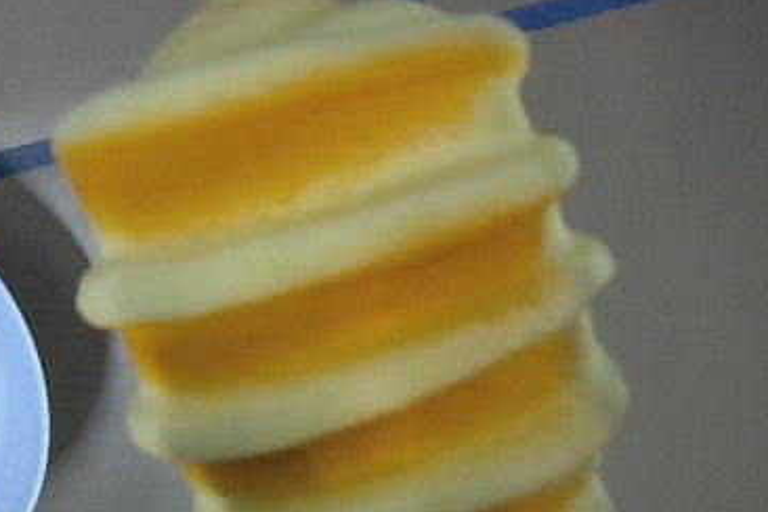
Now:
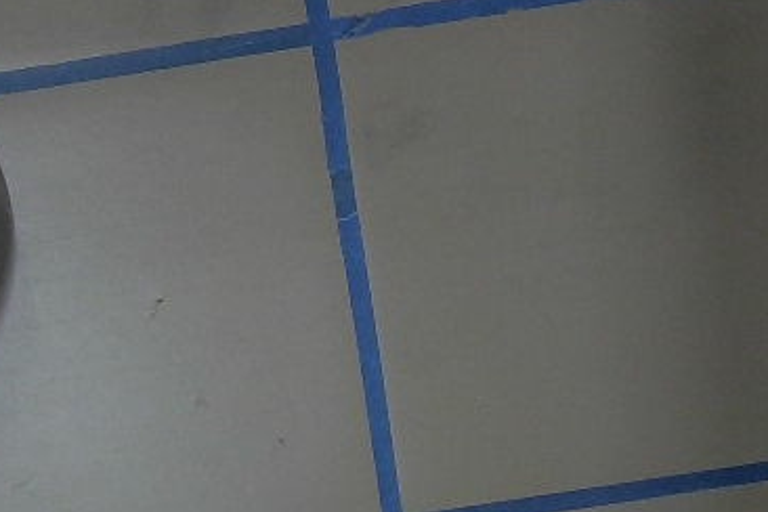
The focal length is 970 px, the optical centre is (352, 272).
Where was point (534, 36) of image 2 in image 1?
[685, 25]
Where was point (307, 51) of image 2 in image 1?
hidden
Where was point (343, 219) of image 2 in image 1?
hidden
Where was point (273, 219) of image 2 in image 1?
hidden
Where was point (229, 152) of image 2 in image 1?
hidden
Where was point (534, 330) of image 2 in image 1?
[696, 361]
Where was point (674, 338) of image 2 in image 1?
out of view
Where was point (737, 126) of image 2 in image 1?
out of view
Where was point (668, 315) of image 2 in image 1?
out of view
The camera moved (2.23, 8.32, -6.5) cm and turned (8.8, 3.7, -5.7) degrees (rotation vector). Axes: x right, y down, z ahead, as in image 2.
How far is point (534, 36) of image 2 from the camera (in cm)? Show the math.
Match in image 1: (685, 25)
Lens distortion: small
With the camera's turn undone = (685, 25) rotated by (-8.8, -3.7, 5.7) degrees = (624, 211)
Parallax in y = 211 - 36 = 175 px
Pixels from centre = 211 - 272 = -61 px
Depth = (focal length * move down - pixels from centre * move ahead) / parallax = (970 * 8.32 - (-61) * (-6.5)) / 175 = (8070.4 - 396.5) / 175 = 7673.9 / 175 = 43.9 cm
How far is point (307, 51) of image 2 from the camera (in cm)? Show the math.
Match in image 1: hidden, so can't triangulate
Depth by eye ≈ 43.8 cm
